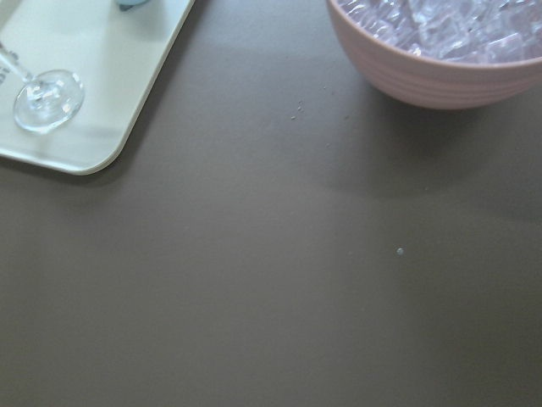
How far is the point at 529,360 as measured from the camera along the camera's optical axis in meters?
0.254

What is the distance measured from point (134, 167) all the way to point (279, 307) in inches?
7.00

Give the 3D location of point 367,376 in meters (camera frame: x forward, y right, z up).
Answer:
(0.264, 0.064, -0.114)

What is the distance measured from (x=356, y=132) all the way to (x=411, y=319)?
155 millimetres

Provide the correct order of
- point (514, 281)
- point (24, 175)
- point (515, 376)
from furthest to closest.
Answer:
1. point (24, 175)
2. point (514, 281)
3. point (515, 376)

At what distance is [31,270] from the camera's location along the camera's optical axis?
1.068ft

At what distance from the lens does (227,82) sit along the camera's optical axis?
37.1cm

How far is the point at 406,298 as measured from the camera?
279 millimetres

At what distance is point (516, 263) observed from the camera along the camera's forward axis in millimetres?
278

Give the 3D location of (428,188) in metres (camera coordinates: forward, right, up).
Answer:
(0.308, 0.122, 0.013)

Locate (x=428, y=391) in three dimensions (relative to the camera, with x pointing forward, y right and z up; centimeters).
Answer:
(25.5, 10.2, -12.0)

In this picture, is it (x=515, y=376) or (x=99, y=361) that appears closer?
(x=515, y=376)

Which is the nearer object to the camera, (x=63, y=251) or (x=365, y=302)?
(x=365, y=302)

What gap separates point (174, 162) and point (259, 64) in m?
0.124

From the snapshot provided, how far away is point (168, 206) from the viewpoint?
0.330 meters

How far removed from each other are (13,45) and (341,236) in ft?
1.314

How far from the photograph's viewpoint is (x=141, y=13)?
41.1 cm

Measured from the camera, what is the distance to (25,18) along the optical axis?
1.419 feet

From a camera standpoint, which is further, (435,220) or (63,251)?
(63,251)

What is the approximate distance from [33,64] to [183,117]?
0.593ft

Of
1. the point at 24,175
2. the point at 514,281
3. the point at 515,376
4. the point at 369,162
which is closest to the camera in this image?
the point at 515,376

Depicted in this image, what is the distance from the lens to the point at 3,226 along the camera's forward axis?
345mm

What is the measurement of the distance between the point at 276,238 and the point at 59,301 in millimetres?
179
